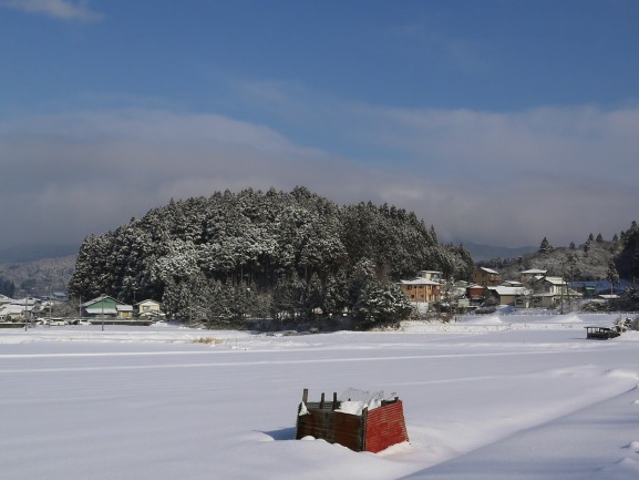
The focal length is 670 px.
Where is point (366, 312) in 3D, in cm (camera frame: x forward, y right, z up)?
(6198, 433, -666)

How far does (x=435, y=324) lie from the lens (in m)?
65.6

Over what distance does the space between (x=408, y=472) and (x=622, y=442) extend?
9.79 ft

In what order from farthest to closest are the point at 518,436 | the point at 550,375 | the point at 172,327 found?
the point at 172,327
the point at 550,375
the point at 518,436

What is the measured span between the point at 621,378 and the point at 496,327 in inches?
1670

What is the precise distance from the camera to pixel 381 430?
9.34m

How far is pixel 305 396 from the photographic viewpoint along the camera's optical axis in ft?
33.3

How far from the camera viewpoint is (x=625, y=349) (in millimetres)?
31847

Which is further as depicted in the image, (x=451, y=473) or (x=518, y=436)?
(x=518, y=436)

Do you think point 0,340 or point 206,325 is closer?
point 0,340

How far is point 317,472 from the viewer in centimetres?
810

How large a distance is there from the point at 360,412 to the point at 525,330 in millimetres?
48617

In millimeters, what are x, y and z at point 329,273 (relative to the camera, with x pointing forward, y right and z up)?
(79499, 1280, -3942)

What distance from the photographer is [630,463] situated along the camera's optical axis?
7031 millimetres

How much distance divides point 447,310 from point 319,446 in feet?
232

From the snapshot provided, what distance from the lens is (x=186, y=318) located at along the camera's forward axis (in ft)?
237

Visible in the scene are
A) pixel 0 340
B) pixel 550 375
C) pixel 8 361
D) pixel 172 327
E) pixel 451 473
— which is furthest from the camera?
pixel 172 327

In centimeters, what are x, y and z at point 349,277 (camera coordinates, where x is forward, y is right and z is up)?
(6930, 314, -390)

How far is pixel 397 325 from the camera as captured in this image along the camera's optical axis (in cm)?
6309

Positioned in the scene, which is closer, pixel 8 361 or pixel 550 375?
pixel 550 375

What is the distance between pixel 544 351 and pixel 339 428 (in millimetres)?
25381

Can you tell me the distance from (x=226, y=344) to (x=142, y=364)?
1754cm

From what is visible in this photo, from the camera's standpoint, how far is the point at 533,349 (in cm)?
3420
